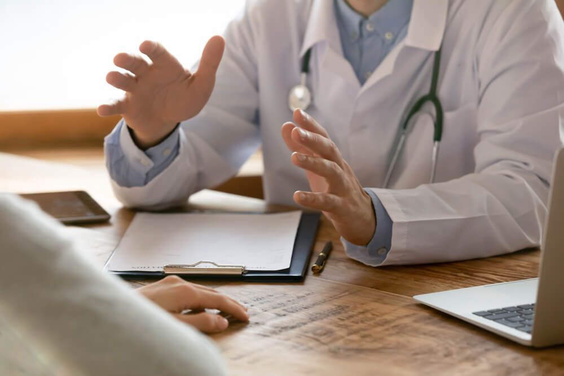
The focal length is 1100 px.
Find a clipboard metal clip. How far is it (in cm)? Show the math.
Position in the image: (205, 269)
Edge pixels: (162, 268), (246, 270)
Span in the image = √((246 − 162)² + (270 − 268)²) = 84 px
True span ≈ 9.4 cm
Distance = focal length × true span ÷ span in the image = 1100 × 9.4 ÷ 84 = 123.1 cm
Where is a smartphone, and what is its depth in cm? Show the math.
Position in the image: (70, 206)
Edge pixels: (20, 195), (109, 215)
Span in the image = √((109 − 20)² + (215 − 195)²) = 91 px
True span ≈ 12.5 cm
Distance = focal length × true span ÷ span in the image = 1100 × 12.5 ÷ 91 = 151.1 cm
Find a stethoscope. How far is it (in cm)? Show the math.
Position in the image: (305, 100)
Edge pixels: (293, 87), (442, 129)
Span in the image = √((442 − 293)² + (129 − 87)²) = 155 px
True span ≈ 21.8 cm
Distance = focal length × true span ÷ span in the image = 1100 × 21.8 ÷ 155 = 154.7 cm
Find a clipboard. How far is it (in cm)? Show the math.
Position in the image: (239, 269)
Edge pixels: (109, 273), (311, 251)
Span in the image = √((311 − 109)² + (273 − 251)²) = 203 px
True span ≈ 22.8 cm
Distance = focal length × true span ÷ span in the image = 1100 × 22.8 ÷ 203 = 123.5 cm
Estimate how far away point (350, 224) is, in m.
1.262
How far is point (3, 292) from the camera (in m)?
0.871
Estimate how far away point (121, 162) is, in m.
1.534
